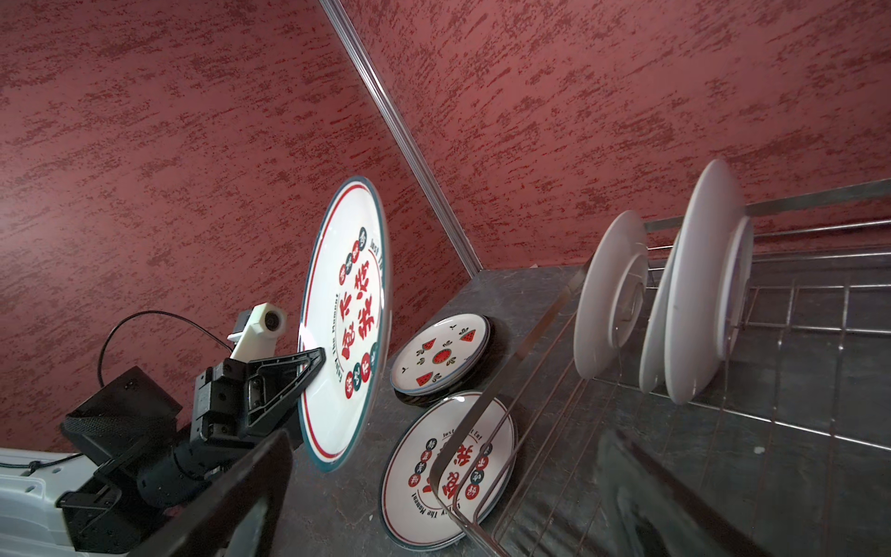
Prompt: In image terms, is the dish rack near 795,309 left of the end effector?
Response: no

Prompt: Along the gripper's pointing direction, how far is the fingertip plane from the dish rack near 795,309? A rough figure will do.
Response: 21 cm

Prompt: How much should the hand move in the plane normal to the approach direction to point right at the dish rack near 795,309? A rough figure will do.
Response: right: 38 cm, down: 10 cm

